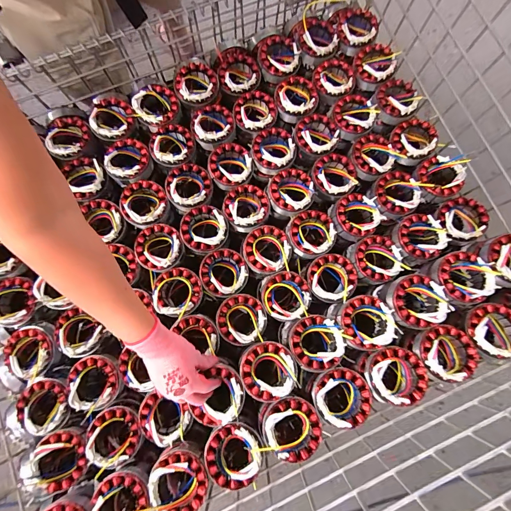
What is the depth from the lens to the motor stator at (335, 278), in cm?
56.0
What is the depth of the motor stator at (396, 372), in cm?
48.2
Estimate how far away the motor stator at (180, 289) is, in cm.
55.1
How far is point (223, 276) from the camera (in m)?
0.547
